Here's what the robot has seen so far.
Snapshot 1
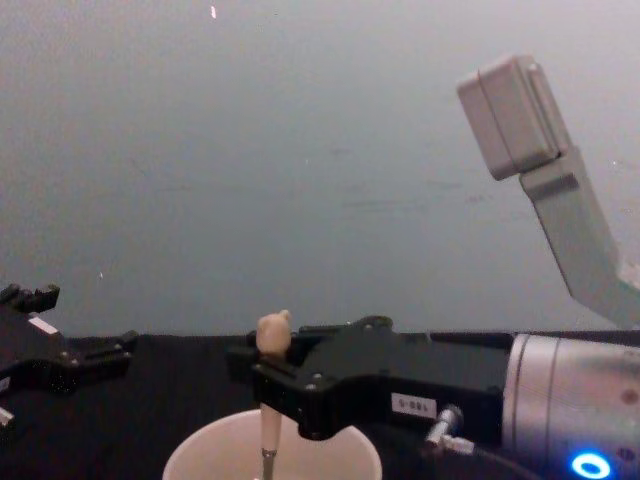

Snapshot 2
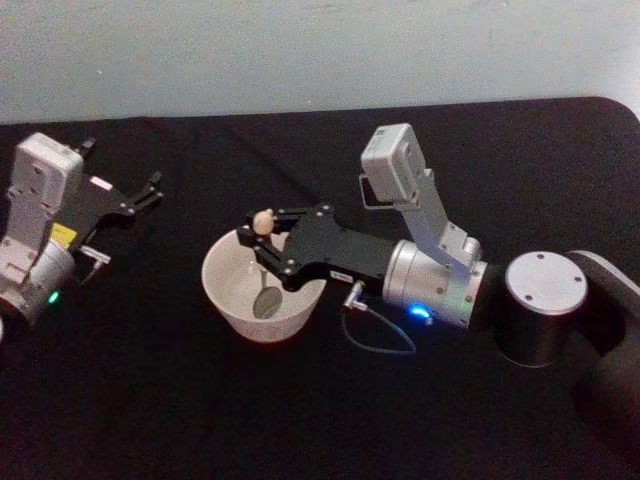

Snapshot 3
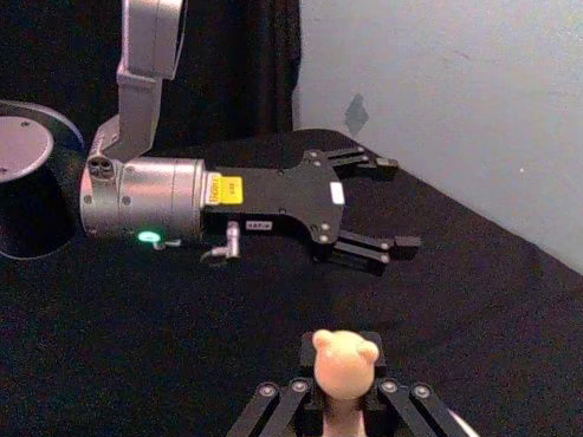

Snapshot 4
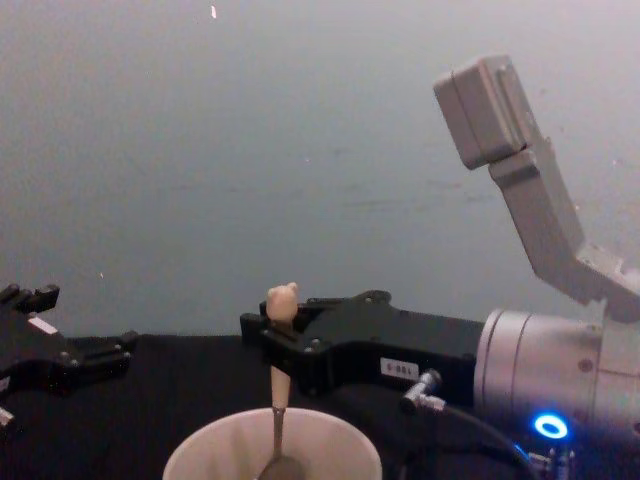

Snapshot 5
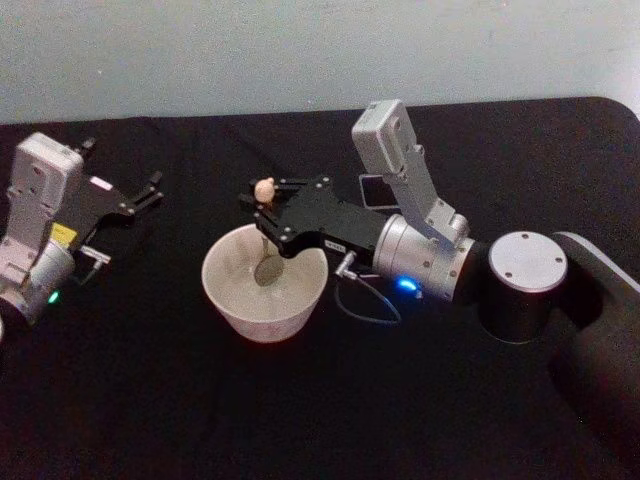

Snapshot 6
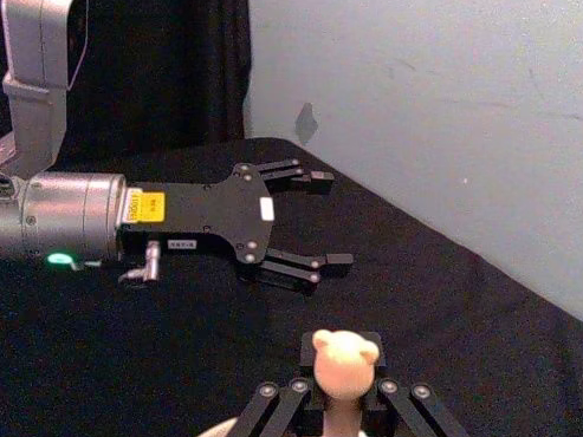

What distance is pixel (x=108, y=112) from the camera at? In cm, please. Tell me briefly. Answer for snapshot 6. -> Pixel (x=108, y=112) has a depth from the camera of 85.9 centimetres.
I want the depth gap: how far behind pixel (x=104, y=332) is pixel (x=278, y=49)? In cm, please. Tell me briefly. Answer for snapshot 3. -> The range offset of pixel (x=278, y=49) beyond pixel (x=104, y=332) is 50.8 centimetres.
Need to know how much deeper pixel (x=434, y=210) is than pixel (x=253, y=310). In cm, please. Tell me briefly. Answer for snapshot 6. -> Depth-wise, pixel (x=434, y=210) exceeds pixel (x=253, y=310) by 14.2 centimetres.
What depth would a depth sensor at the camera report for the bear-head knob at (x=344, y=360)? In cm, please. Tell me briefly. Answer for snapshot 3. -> The bear-head knob at (x=344, y=360) lies at roughly 13.4 centimetres from the camera.
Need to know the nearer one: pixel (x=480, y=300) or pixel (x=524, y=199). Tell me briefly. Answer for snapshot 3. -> Between pixel (x=480, y=300) and pixel (x=524, y=199), the one that comes first in depth is pixel (x=480, y=300).
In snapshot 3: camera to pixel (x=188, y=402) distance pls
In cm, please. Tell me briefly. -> The range from the camera to pixel (x=188, y=402) is 33.3 centimetres.
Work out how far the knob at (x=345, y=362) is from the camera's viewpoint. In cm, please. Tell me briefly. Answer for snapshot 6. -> The knob at (x=345, y=362) appears at a camera distance of 13.4 centimetres.
